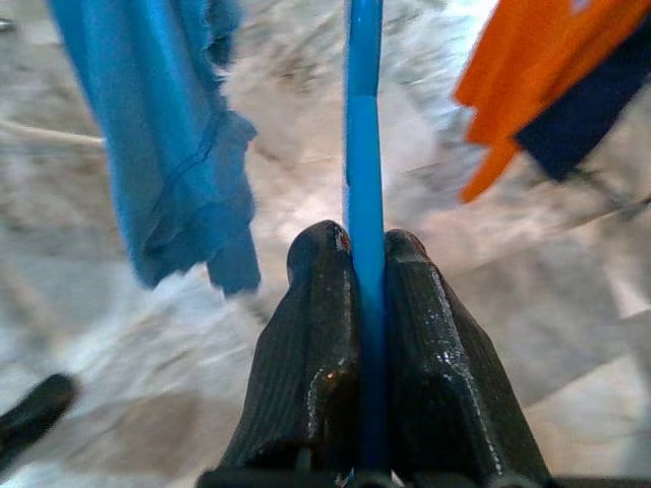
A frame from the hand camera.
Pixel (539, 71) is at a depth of 54.6 cm.
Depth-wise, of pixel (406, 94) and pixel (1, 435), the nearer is pixel (1, 435).
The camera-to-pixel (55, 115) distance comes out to 89.0 cm.
